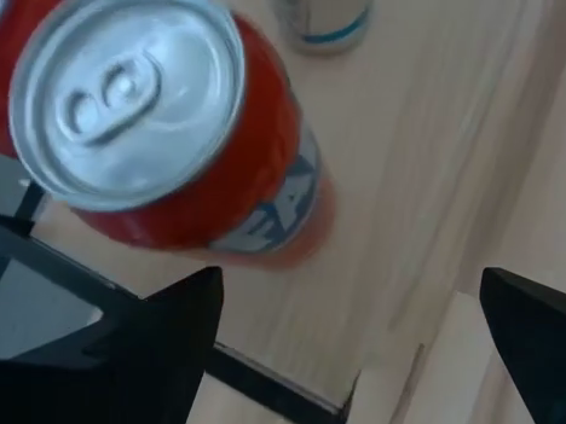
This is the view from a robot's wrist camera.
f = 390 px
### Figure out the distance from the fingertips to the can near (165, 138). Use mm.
64mm

